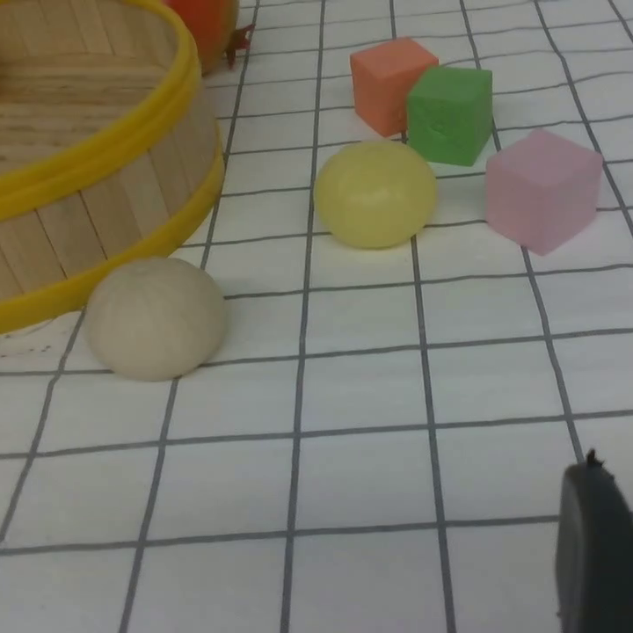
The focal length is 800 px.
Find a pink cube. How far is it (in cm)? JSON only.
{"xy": [544, 172], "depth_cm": 33.6}
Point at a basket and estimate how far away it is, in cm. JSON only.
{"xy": [68, 185], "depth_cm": 32.3}
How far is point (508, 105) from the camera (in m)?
0.448
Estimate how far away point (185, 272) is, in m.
0.311
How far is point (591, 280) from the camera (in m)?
0.334
